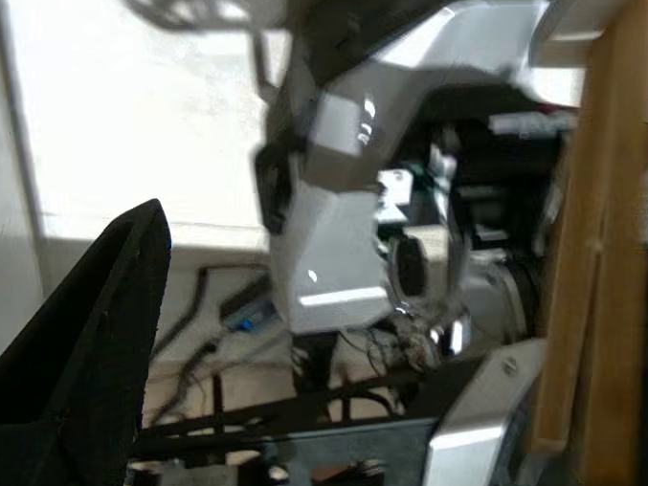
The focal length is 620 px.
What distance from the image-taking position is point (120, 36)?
0.765m

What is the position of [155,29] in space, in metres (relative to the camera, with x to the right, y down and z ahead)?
(-0.201, -0.257, 0.761)

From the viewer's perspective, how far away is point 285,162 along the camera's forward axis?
26.39 inches

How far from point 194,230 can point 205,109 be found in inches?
11.38

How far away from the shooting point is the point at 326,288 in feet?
2.709

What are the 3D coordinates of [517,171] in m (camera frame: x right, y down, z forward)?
(0.224, -0.082, 0.699)

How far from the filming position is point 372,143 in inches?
23.85

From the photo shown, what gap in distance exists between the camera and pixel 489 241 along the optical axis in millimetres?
765

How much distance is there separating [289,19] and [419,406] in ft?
1.732

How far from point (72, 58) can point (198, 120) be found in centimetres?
17.7

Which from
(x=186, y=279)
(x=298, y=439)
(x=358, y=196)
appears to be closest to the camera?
(x=298, y=439)

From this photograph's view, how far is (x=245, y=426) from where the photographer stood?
41.7cm

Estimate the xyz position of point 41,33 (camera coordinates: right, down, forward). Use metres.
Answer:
(-0.331, -0.247, 0.755)

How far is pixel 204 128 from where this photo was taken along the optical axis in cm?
90.4

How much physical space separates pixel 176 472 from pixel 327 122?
33.8 centimetres

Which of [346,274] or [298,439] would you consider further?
[346,274]

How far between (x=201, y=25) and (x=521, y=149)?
1.342ft

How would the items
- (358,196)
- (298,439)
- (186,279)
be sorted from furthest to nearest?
(186,279) > (358,196) > (298,439)

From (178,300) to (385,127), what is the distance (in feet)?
2.683

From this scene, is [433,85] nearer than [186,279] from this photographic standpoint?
Yes

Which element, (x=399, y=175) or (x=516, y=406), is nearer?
(x=516, y=406)

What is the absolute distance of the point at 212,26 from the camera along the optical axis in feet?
2.504

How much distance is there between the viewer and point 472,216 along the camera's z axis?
0.759 m
